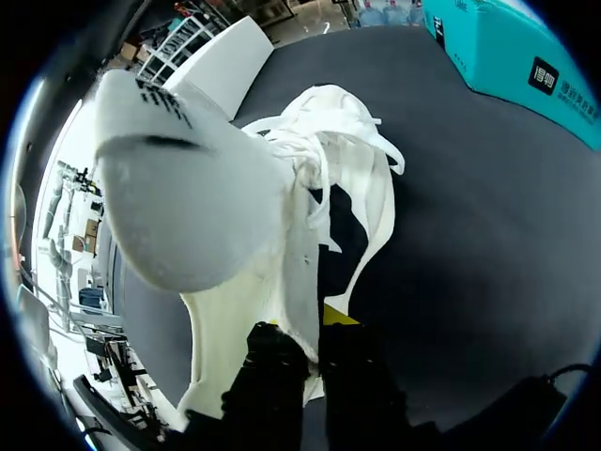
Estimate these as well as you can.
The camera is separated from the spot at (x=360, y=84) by 0.220 m.
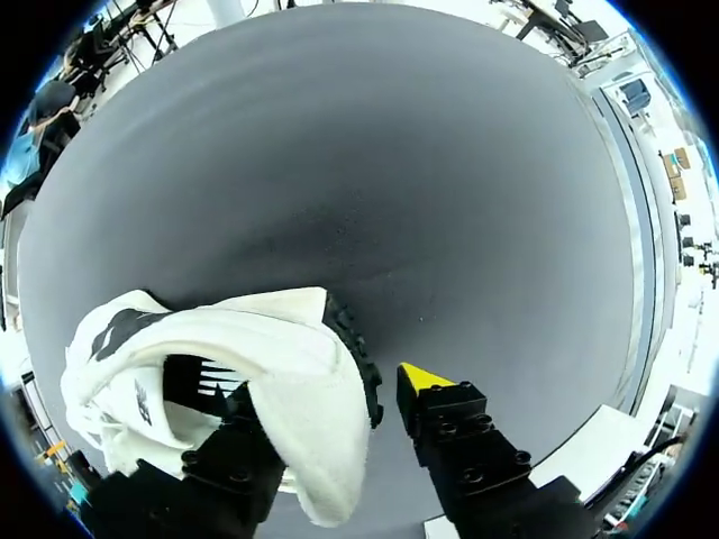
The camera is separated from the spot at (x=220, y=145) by 0.141 m.
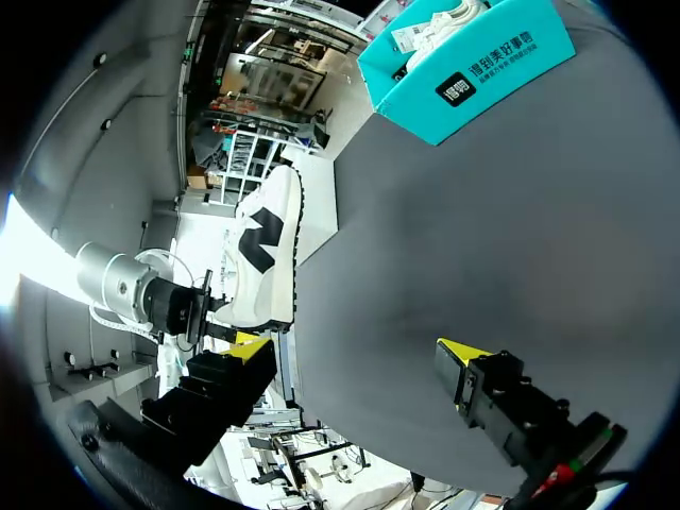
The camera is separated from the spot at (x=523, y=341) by 0.226 m.
